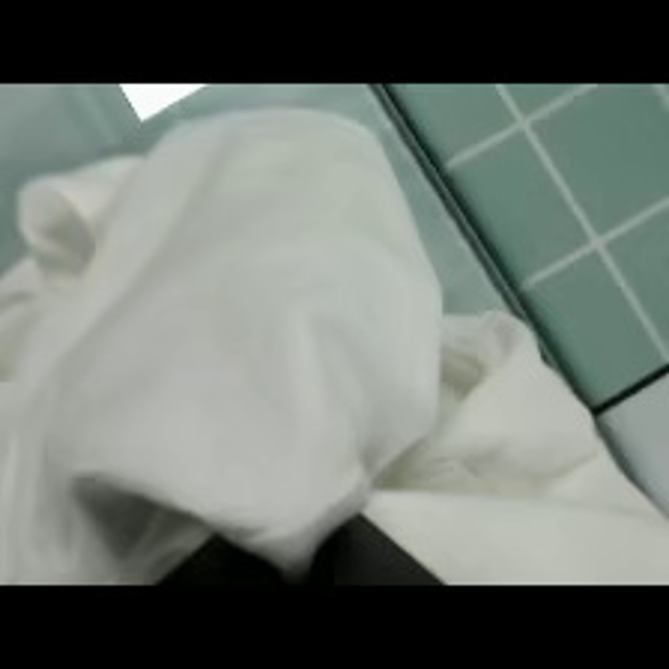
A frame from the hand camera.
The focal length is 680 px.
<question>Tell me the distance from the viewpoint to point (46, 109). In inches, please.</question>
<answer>10.7 in.</answer>
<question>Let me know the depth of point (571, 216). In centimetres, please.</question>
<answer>Looks like 26.6 cm.</answer>
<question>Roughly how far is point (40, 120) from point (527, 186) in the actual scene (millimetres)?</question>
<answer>I get 193 mm.</answer>
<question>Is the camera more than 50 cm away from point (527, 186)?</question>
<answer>no</answer>
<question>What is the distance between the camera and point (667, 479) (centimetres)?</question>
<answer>Estimated at 24.2 cm.</answer>
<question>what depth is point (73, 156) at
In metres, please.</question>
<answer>Depth: 0.274 m.</answer>
